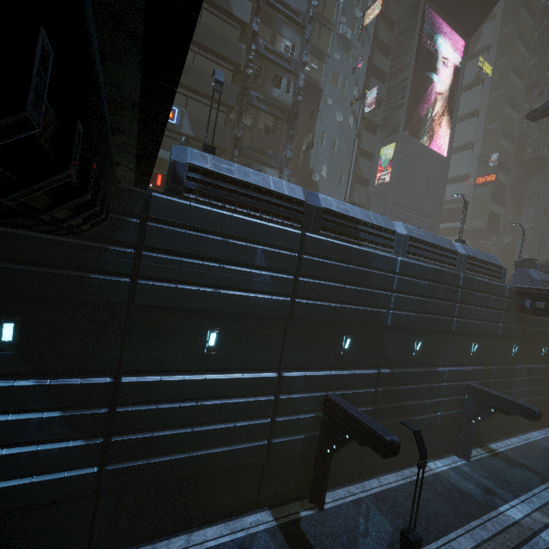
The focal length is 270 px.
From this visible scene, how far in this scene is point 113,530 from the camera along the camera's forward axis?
29.9 ft

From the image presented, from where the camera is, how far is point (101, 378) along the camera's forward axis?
8.50 meters

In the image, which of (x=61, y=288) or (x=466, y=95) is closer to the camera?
(x=61, y=288)

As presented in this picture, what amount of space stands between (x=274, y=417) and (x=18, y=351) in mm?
9049

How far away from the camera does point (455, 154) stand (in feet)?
172

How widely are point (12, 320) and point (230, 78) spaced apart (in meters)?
19.7

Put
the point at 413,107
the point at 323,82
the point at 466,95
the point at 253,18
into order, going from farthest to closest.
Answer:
the point at 413,107 → the point at 466,95 → the point at 323,82 → the point at 253,18

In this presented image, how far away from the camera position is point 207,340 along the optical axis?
10.1 meters

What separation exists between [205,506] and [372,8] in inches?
1669

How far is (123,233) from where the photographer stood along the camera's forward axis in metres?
8.42

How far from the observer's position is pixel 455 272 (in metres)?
16.8

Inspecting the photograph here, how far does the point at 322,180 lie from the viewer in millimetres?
26984

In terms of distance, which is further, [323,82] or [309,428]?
[323,82]

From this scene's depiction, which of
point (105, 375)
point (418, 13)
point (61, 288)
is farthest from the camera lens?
point (418, 13)

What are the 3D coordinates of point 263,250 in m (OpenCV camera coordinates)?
(-0.42, -0.95, 10.66)

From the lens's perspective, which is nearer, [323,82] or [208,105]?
[208,105]

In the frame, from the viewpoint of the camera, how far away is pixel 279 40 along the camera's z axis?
23891 mm

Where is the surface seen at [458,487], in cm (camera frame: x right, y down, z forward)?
(1018, 1179, 1519)

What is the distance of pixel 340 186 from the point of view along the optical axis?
28031mm

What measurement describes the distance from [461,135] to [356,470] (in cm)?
6106

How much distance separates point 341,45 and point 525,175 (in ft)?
189

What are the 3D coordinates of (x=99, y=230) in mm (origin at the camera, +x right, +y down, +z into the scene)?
(-5172, -1309, 8133)

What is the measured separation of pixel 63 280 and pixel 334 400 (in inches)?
434
